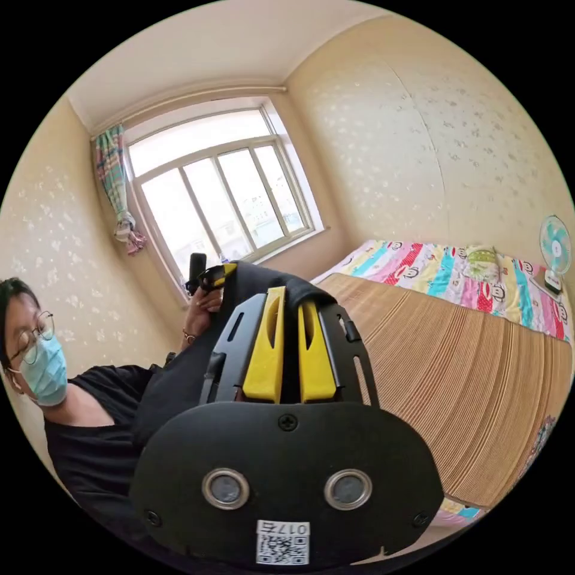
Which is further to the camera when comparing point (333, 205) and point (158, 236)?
point (333, 205)

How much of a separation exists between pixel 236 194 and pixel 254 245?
24.16 inches

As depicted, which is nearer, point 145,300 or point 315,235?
point 145,300

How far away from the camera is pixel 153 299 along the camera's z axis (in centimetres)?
124.5

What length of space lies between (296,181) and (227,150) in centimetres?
90.8

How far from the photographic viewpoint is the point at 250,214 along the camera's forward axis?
170.4 centimetres

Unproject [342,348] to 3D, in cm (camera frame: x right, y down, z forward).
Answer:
(2.6, 2.6, 7.4)

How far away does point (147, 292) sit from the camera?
47.40 inches

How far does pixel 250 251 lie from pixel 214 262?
1.321 ft

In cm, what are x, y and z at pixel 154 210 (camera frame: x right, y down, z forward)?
(-129.6, -81.4, 122.2)

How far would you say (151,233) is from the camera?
3.916 ft

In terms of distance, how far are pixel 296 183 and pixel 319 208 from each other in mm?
436

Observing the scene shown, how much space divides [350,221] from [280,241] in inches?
36.09

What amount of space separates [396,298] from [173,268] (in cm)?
182.8

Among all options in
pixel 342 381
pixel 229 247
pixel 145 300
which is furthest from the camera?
pixel 229 247

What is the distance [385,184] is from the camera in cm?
124.1

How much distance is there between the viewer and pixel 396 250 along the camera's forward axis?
135.3 centimetres

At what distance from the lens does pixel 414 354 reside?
0.564 meters

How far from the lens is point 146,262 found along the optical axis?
1160 millimetres

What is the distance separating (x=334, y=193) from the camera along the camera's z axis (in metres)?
1.820

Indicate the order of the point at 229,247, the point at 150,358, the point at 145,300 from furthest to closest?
the point at 229,247, the point at 145,300, the point at 150,358

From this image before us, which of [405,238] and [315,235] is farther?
[315,235]

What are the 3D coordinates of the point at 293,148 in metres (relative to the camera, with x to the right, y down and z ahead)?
(0.078, -1.709, 1.537)
